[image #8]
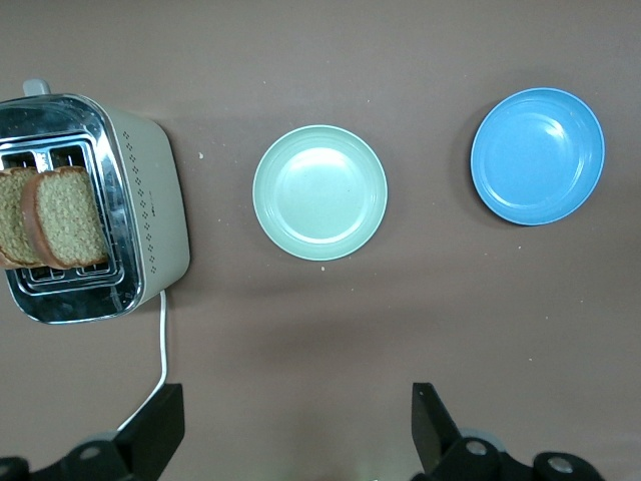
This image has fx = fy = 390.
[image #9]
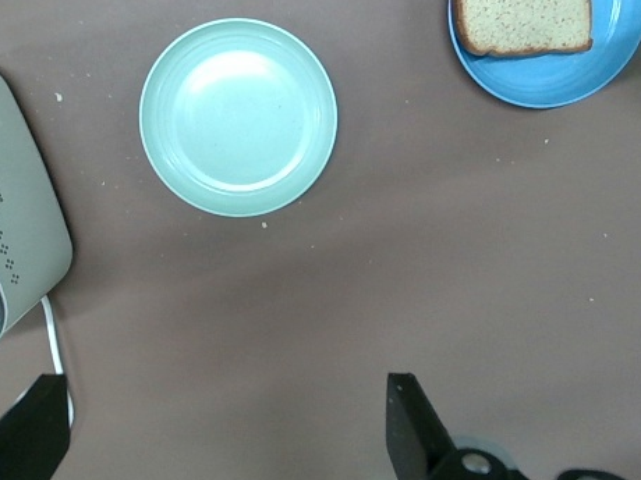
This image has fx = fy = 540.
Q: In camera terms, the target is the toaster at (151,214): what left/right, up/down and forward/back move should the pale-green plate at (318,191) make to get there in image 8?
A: 203 mm left; 44 mm down; 118 mm back
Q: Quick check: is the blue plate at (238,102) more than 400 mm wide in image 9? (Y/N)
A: N
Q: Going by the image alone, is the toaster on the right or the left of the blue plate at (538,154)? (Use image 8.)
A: left
